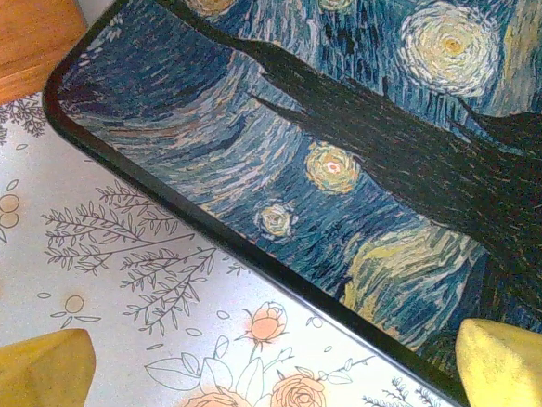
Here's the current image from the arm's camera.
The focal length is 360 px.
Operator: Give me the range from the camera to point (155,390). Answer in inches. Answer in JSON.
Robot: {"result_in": 6.4}
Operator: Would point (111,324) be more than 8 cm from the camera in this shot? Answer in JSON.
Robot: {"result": true}
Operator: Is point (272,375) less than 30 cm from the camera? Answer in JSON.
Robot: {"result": true}
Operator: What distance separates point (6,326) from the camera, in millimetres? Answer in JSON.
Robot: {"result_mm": 162}
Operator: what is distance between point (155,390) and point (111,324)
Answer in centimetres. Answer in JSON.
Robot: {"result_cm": 3.6}
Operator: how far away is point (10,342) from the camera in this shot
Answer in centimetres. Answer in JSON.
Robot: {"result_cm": 16.1}
